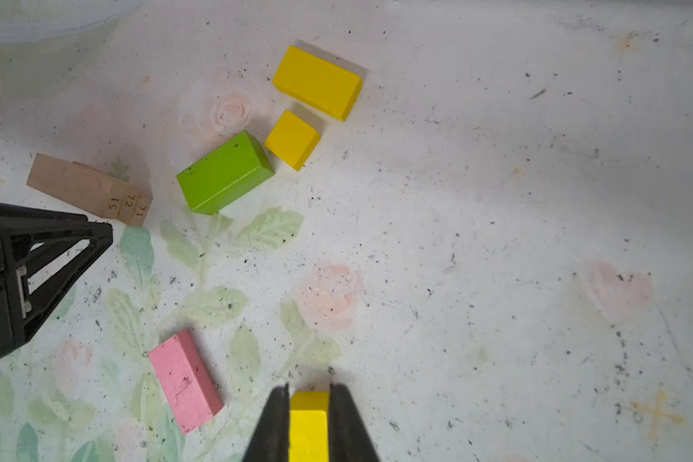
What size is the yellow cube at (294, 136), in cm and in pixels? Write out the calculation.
Real size: about 3.0 cm
Opposite edges: (280, 158), (304, 121)
Size in pixels = sqrt((304 - 280)^2 + (158 - 121)^2) = 44 px
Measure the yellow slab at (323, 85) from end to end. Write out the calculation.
Real size: about 6.2 cm
Opposite edges: (280, 65), (355, 100)
Size in pixels = sqrt((355 - 280)^2 + (100 - 65)^2) = 83 px
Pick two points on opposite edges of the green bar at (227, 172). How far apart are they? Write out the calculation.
Real size: about 6.4 cm
Opposite edges: (186, 200), (263, 149)
Size in pixels = sqrt((263 - 186)^2 + (200 - 149)^2) = 92 px
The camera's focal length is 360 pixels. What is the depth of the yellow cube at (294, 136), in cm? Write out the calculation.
Depth = focal length * real size / size in pixels = 360 * 3.0 / 44 = 24.5 cm
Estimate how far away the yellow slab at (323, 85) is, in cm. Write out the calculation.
Depth = focal length * real size / size in pixels = 360 * 6.2 / 83 = 26.9 cm
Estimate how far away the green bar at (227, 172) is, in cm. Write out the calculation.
Depth = focal length * real size / size in pixels = 360 * 6.4 / 92 = 25.0 cm
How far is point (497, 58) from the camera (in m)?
0.252
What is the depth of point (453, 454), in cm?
23.1
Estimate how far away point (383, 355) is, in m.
0.247
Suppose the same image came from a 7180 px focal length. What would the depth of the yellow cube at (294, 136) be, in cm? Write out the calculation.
Depth = focal length * real size / size in pixels = 7180 * 3.0 / 44 = 489.5 cm
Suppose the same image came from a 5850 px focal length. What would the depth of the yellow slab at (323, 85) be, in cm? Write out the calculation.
Depth = focal length * real size / size in pixels = 5850 * 6.2 / 83 = 437.0 cm
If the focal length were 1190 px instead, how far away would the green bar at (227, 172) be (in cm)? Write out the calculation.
Depth = focal length * real size / size in pixels = 1190 * 6.4 / 92 = 82.8 cm
